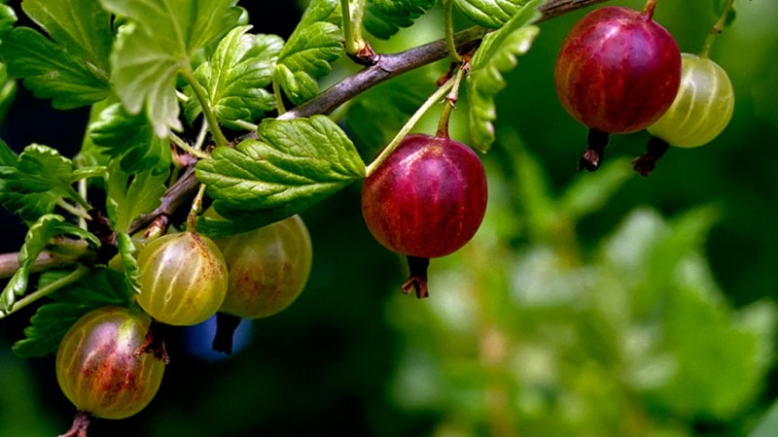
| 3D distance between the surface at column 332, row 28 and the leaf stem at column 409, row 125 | 2.0cm |
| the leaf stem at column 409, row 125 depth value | 20.8cm |
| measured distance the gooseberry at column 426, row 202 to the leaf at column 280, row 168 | 2.1cm |
